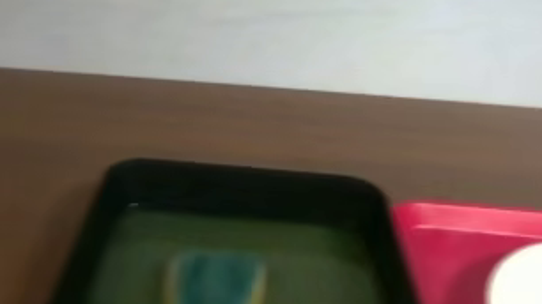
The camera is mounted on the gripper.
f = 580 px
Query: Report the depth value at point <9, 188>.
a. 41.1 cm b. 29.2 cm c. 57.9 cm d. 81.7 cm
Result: a
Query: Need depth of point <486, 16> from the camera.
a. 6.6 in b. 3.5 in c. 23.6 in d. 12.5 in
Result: c
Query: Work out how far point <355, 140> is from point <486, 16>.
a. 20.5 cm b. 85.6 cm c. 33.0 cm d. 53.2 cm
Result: a
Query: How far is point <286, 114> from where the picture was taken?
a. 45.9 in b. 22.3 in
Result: b
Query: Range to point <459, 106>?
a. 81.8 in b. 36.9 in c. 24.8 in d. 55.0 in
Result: c
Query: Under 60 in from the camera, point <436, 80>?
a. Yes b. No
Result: a
